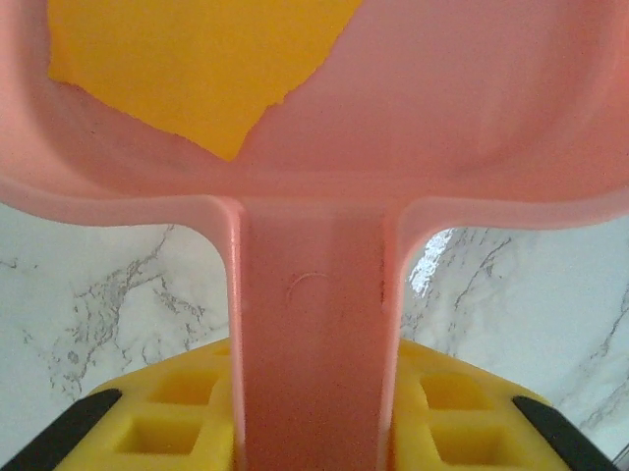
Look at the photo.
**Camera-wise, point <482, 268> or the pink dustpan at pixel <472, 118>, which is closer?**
Between point <482, 268> and the pink dustpan at pixel <472, 118>, the one more in the foreground is the pink dustpan at pixel <472, 118>.

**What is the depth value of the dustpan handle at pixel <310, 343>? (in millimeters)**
Measured from the camera, the dustpan handle at pixel <310, 343> is 60mm away.

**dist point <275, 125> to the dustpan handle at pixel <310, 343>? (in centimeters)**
The direct distance between point <275, 125> and the dustpan handle at pixel <310, 343> works out to 5.9cm.

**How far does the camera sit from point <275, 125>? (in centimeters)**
From the lens, point <275, 125> is about 9.7cm away.

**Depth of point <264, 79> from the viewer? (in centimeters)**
Looking through the camera, point <264, 79> is about 9.5cm away.

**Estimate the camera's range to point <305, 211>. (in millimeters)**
Looking through the camera, point <305, 211> is about 57mm away.

